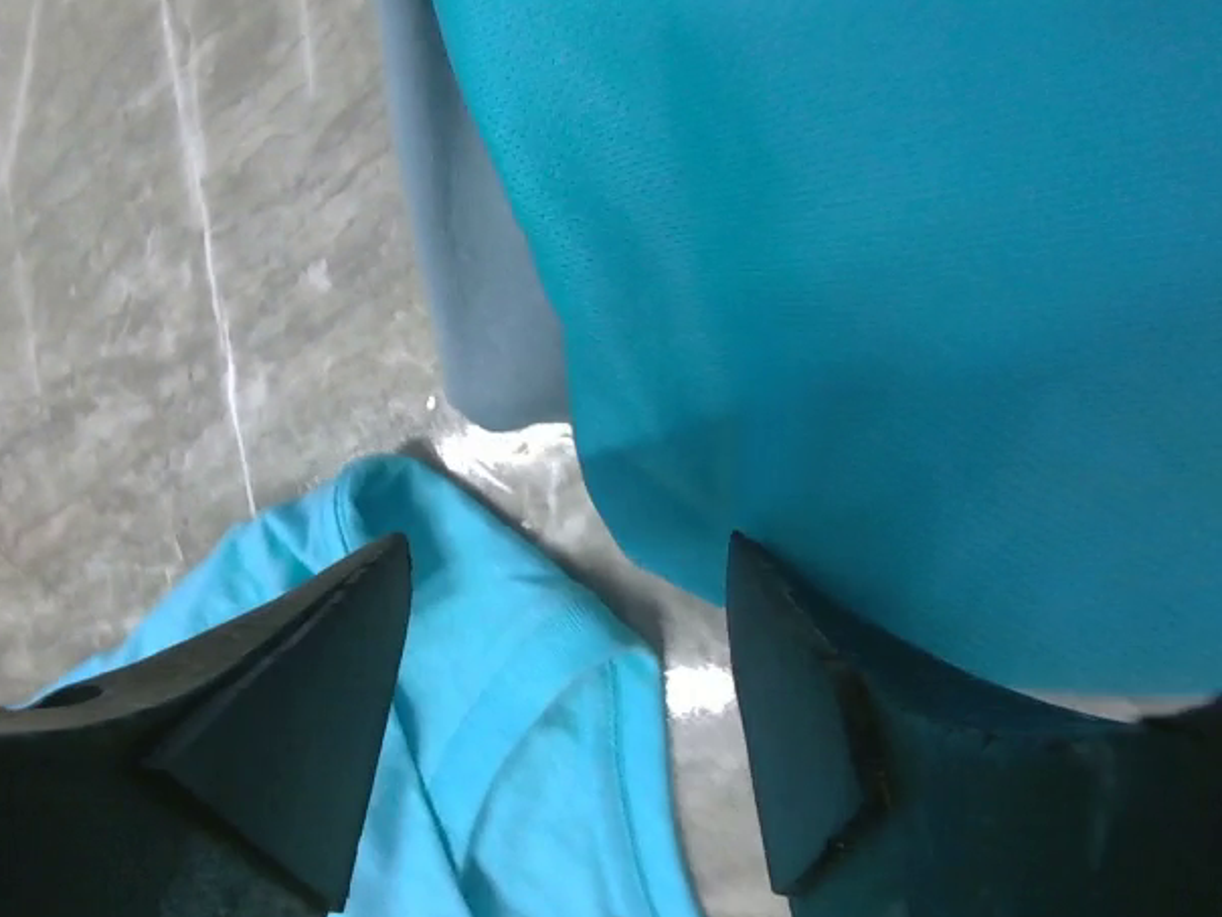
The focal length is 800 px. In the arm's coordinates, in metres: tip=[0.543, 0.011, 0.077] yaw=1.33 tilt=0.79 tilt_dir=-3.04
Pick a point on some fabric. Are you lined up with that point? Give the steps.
Fabric: pixel (875, 239)
Where the gripper would land if lowered vertically: (597, 533)
Gap right in the image ~ 0.053 m
Gap up in the image ~ 0.054 m
Image right, in the arm's axes = (cos(yaw), sin(yaw)) = (cos(1.33), sin(1.33)) = (0.238, 0.971)
Image up, in the arm's axes = (-sin(yaw), cos(yaw)) = (-0.971, 0.238)
Move = gap right * image right + gap up * image up = 0.053 * (0.238, 0.971) + 0.054 * (-0.971, 0.238) = (-0.040, 0.064) m
Target = tip + move = (0.543, 0.011) + (-0.040, 0.064) = (0.503, 0.075) m
Length of the move = sqrt((-0.040)**2 + 0.064**2) = 0.075 m
Lined up (within 0.02 m)? 0.075 >= 0.02, so no
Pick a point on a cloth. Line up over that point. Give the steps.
Cloth: pixel (520, 824)
Where the gripper would land if lowered vertically: (597, 533)
Gap right in the image ~ -0.036 m
Gap up in the image ~ -0.096 m
Image right, in the arm's axes = (cos(yaw), sin(yaw)) = (cos(1.33), sin(1.33)) = (0.238, 0.971)
Image up, in the arm's axes = (-sin(yaw), cos(yaw)) = (-0.971, 0.238)
Move = gap right * image right + gap up * image up = -0.036 * (0.238, 0.971) + (-0.096) * (-0.971, 0.238) = (0.085, -0.058) m
Target = tip + move = (0.543, 0.011) + (0.085, -0.058) = (0.628, -0.047) m
Length of the move = sqrt(0.085**2 + (-0.058)**2) = 0.103 m
Already lined up (within 0.02 m)? 0.103 >= 0.02, so no
